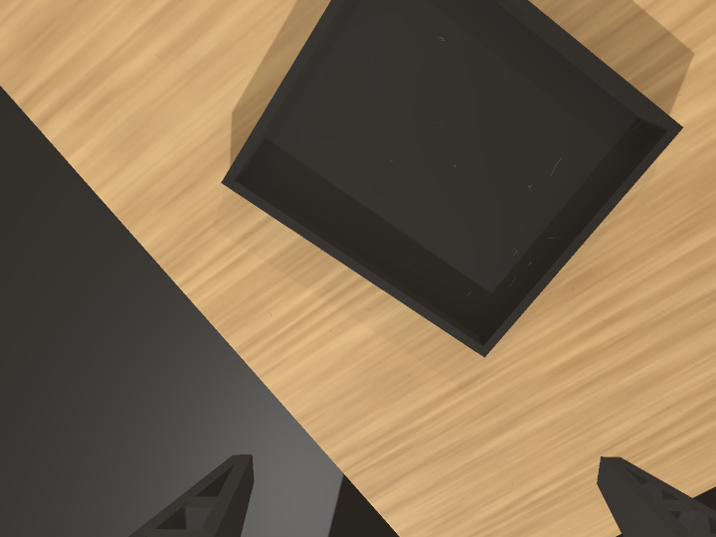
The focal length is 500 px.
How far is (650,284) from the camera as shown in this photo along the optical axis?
0.290 meters

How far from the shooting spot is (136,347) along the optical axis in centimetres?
102.6

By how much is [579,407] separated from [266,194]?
9.09 inches

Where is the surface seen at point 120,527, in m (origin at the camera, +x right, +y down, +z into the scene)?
(-0.549, 0.600, 1.169)

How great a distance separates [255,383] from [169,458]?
27.6 cm

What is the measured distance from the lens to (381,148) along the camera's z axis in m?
0.267

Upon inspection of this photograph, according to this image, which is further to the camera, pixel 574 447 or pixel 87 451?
pixel 87 451

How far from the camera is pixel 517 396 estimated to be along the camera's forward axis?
1.030 feet

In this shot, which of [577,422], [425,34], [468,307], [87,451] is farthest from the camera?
[87,451]

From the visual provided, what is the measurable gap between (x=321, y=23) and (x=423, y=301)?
0.502 ft

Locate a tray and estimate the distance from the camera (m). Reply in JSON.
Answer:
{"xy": [448, 152], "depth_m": 0.267}

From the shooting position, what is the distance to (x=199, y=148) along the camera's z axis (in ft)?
0.893

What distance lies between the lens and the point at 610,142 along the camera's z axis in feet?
0.866

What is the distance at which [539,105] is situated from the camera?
259 mm

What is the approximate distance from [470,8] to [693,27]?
11.1 cm

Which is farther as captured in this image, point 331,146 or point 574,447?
point 574,447

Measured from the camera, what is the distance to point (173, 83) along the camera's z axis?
262 mm

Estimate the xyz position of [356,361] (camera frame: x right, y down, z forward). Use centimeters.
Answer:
(-0.1, 5.7, 30.9)
